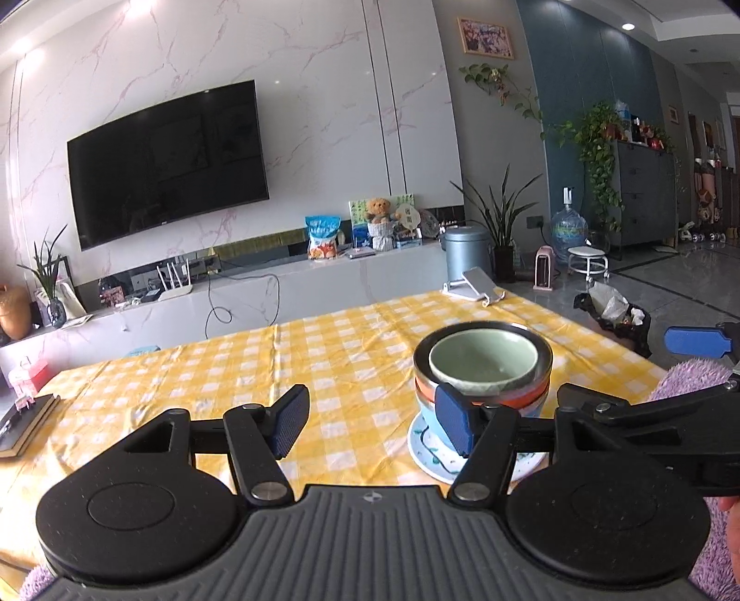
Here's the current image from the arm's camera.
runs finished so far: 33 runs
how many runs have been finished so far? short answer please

33 runs

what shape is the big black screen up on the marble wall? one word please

rectangular

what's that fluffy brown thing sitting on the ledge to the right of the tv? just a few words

a teddy bear

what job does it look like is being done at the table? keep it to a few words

stacking bowls on a plate

Range to the plate at (430, 456) in feet?

1.0 feet or so.

